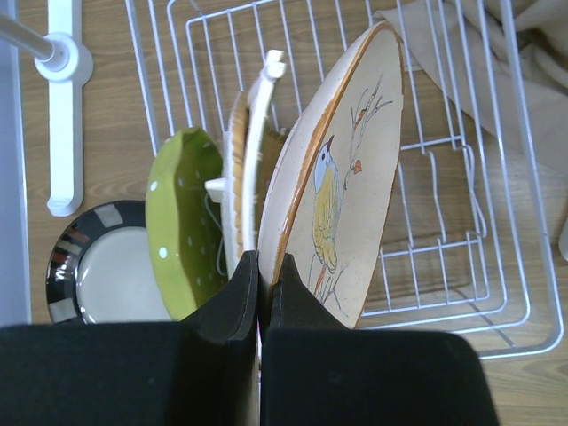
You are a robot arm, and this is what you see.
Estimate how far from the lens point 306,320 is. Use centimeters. From the viewpoint of this photo, point 306,320 is 7.8 cm away.
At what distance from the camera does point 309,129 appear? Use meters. The camera sees point 309,129 at a depth of 0.116 m.
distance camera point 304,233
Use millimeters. The distance between the lens and point 304,233 is 157 mm.
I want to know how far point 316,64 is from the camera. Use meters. From the viewpoint of this photo, point 316,64 is 0.396 m away.
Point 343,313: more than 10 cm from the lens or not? yes
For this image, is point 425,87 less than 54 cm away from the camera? yes
